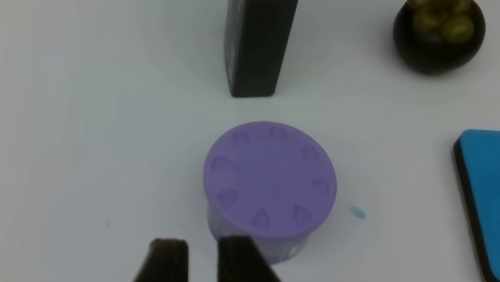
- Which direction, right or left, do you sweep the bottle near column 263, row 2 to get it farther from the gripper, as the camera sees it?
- Right.
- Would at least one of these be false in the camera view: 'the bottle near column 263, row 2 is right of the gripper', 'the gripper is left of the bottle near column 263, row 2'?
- No.
